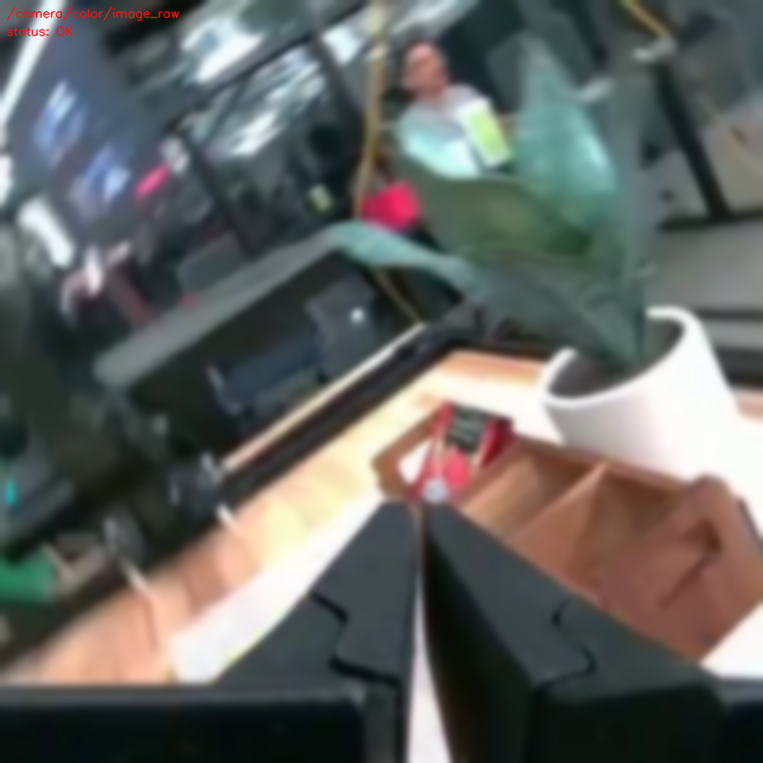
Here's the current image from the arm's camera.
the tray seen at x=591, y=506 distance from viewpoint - 363 mm.
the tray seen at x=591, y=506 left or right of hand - Right.
